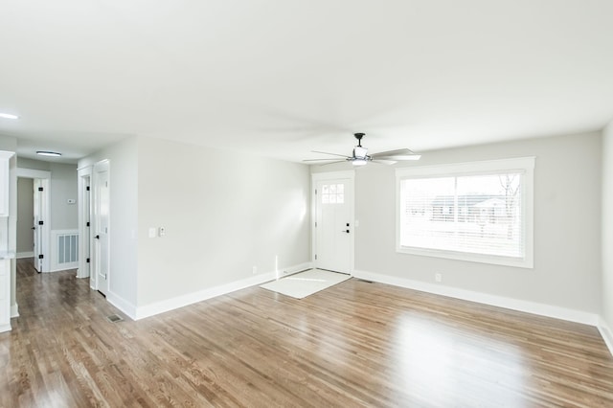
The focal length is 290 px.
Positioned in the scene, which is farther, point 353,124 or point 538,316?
point 538,316

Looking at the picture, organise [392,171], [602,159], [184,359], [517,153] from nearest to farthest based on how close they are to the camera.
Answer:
[184,359] → [602,159] → [517,153] → [392,171]

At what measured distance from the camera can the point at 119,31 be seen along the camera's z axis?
1.57 meters

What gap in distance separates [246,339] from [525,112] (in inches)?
154

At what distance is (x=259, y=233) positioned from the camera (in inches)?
222

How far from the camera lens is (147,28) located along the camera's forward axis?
1550 mm

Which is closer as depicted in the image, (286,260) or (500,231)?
(500,231)

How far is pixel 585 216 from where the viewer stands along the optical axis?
379 cm

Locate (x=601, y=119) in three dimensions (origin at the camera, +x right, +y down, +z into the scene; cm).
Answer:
(327, -94, 318)

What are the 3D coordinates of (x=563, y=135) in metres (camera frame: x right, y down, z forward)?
(3.52, -0.94, 3.91)

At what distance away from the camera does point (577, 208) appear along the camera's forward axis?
3.85m

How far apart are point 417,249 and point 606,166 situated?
8.89ft

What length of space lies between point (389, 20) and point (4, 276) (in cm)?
497

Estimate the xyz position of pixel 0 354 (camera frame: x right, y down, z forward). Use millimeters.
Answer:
(-3164, 1560, 2959)

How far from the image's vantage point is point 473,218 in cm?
464

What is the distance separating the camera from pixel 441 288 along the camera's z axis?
4930mm

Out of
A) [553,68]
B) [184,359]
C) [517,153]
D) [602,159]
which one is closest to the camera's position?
[553,68]

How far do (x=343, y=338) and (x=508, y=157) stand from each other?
3589 mm

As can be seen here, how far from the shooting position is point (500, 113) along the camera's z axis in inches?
118

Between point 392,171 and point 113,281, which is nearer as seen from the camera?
point 113,281

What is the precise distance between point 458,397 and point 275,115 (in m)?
3.07

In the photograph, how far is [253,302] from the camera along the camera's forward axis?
455cm

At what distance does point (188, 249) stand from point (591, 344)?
5.28m
